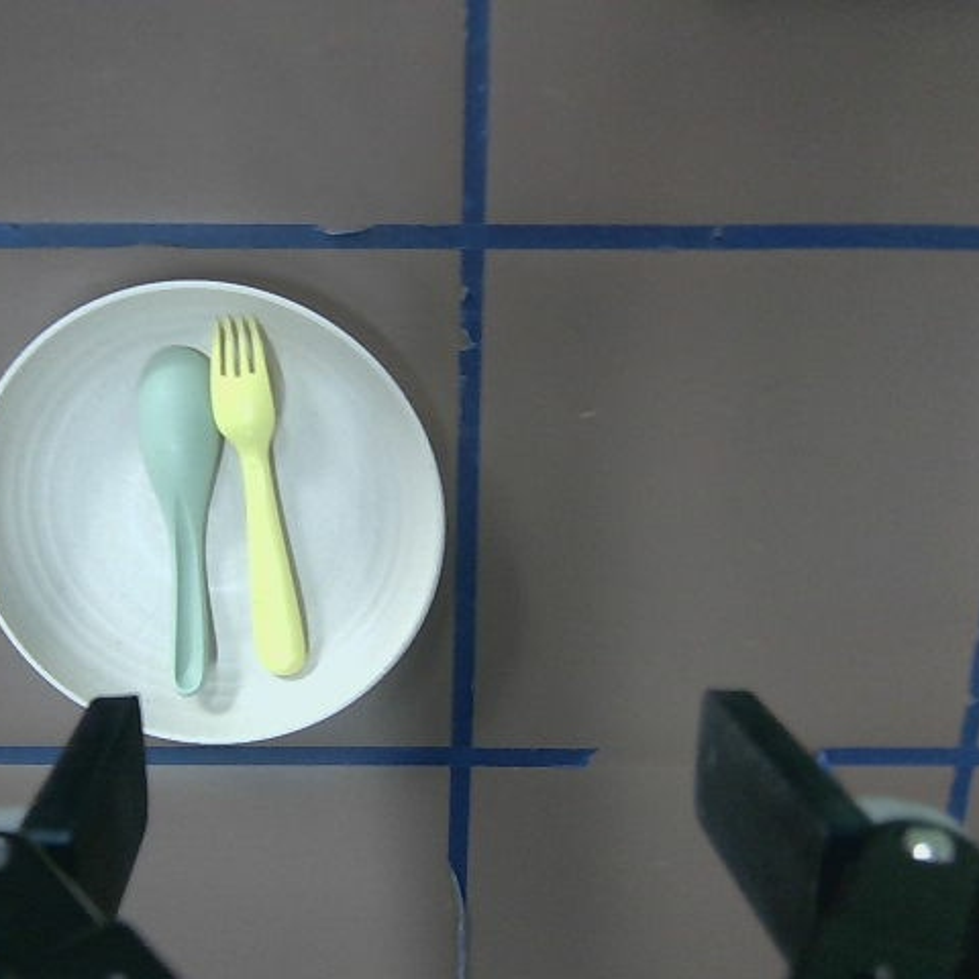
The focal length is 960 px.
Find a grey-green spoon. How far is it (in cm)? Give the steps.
Location: (178, 429)
Edge pixels: (167, 347), (212, 654)
Apparent size = sqrt((212 - 167)**2 + (654 - 347)**2) = 310 px
Real size ~ 13.7 cm
Distance = focal length * real size / apparent size = 960 * 13.7 / 310 = 42.4 cm
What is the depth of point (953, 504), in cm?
41.5
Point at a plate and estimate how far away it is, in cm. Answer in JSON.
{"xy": [70, 545], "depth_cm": 41.3}
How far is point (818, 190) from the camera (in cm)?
38.1
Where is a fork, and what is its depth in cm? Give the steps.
Location: (241, 378)
Edge pixels: (230, 316), (281, 675)
Apparent size = sqrt((281 - 230)**2 + (675 - 316)**2) = 363 px
Real size ~ 15.5 cm
Distance = focal length * real size / apparent size = 960 * 15.5 / 363 = 41.0 cm
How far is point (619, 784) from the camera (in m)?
0.451
